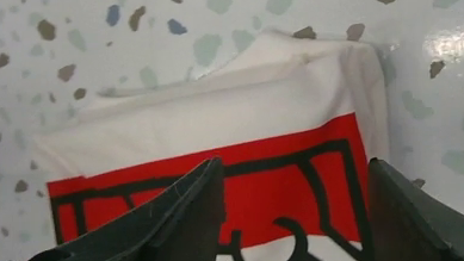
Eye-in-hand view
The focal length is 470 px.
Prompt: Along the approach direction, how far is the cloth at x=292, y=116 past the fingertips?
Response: To be level with the cloth, the gripper must still advance 7.0 cm.

